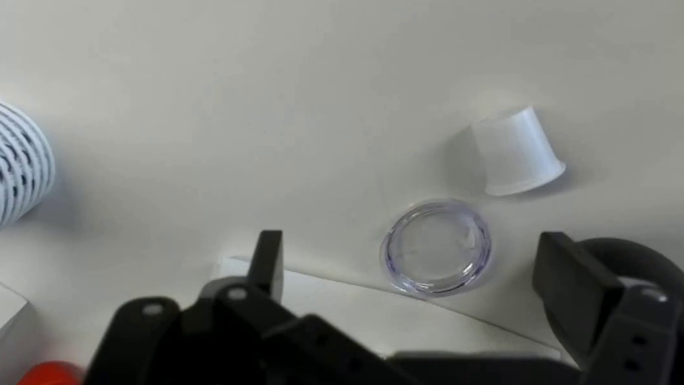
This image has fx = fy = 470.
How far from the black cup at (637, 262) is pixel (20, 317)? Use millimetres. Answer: 484 mm
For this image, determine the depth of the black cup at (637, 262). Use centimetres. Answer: 33.5 cm
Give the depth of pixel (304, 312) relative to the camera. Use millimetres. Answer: 371 mm
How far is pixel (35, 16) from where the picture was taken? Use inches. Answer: 11.7 in
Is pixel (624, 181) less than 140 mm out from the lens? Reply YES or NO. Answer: NO
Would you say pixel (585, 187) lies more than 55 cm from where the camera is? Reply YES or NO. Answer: NO
